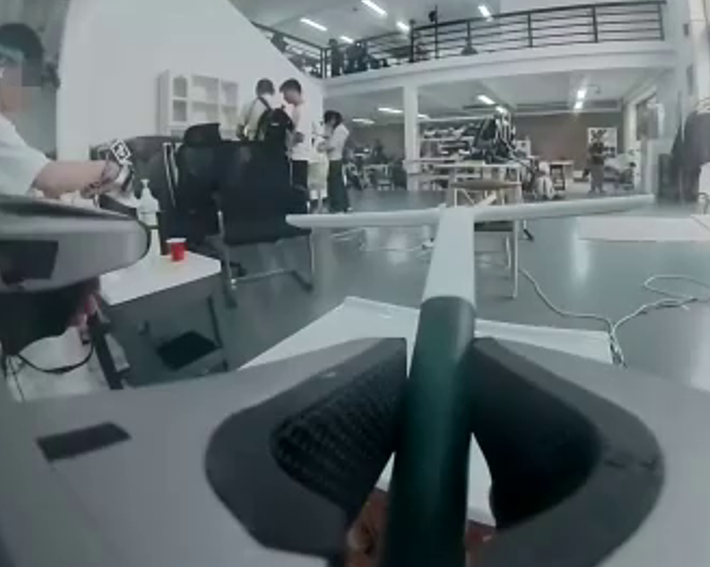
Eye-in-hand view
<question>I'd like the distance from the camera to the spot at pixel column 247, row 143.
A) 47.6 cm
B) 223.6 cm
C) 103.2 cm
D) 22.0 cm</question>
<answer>B</answer>
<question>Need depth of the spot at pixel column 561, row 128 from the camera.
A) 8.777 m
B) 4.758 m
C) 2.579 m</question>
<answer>B</answer>
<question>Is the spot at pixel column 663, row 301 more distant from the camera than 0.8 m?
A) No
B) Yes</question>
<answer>B</answer>
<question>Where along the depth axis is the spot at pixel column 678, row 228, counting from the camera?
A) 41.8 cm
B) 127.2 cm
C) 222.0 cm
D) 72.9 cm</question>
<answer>C</answer>
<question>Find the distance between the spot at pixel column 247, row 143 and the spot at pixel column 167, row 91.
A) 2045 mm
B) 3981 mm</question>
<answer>A</answer>
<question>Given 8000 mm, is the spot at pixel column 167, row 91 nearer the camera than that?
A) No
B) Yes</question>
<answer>B</answer>
